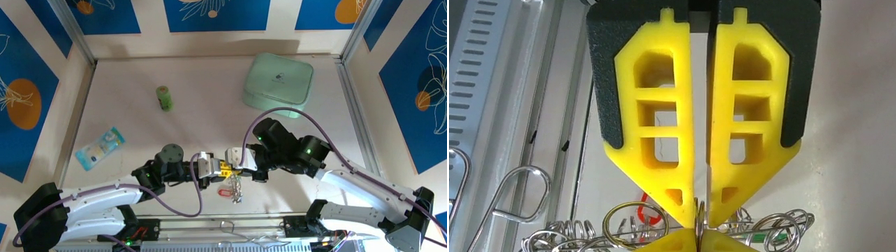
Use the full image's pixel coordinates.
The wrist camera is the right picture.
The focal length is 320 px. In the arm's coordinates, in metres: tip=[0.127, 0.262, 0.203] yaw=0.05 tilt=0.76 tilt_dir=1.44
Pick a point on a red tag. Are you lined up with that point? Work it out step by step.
Red tag: pixel (649, 216)
Going straight down, the gripper lands at: (660, 231)
Gap right in the image ≈ -0.010 m
Gap up in the image ≈ 0.013 m
Image right, in the arm's axes = (cos(yaw), sin(yaw)) = (cos(0.05), sin(0.05)) = (0.999, 0.050)
Image up, in the arm's axes = (-sin(yaw), cos(yaw)) = (-0.050, 0.999)
Move = gap right · image right + gap up · image up = -0.010 · (0.999, 0.050) + 0.013 · (-0.050, 0.999) = (-0.011, 0.012) m
Goal = tip + move = (0.127, 0.262) + (-0.011, 0.012) = (0.116, 0.274) m
Distance to move = √((-0.011)² + 0.012²) = 0.016 m
Lined up (within 0.02 m)? 0.016 < 0.02, so yes
